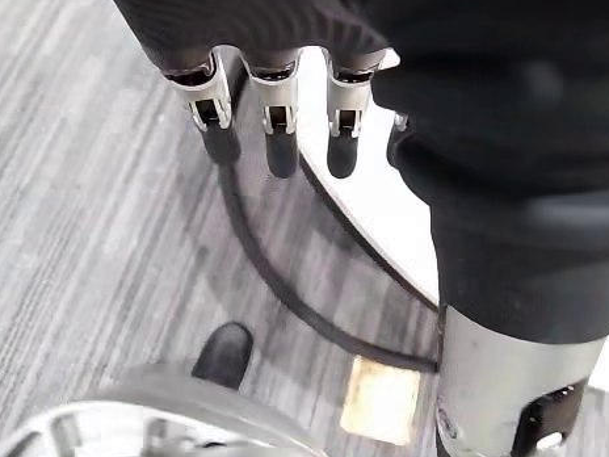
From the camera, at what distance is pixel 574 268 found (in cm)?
6.3

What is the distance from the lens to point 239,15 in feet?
0.276

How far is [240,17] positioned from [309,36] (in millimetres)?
14

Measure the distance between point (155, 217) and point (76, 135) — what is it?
15.3 cm

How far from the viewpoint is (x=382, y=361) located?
575mm

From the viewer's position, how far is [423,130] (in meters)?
0.071

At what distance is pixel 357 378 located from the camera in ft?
1.860

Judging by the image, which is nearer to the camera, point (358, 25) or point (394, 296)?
point (358, 25)

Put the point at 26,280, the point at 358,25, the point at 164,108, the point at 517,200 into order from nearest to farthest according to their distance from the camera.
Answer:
the point at 517,200, the point at 358,25, the point at 26,280, the point at 164,108

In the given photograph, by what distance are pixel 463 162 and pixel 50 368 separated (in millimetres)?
584

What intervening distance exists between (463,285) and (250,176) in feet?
1.756

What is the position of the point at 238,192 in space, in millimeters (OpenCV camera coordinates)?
(-95, -51, 585)

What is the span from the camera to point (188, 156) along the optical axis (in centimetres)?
60.2

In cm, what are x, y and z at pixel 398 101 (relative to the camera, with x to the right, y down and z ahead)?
(1.7, -2.2, 7.3)

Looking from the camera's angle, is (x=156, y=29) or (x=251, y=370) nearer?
(x=156, y=29)

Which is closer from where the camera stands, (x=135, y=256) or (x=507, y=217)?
(x=507, y=217)

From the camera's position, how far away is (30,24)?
0.607 meters

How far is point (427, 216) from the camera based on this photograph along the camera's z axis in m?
0.260

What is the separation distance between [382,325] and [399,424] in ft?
0.495

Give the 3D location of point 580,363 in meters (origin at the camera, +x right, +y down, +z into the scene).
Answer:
(0.055, 0.027, 0.074)

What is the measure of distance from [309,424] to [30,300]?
0.402 meters

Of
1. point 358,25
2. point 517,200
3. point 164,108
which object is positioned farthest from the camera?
point 164,108

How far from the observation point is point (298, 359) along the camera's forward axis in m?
0.558
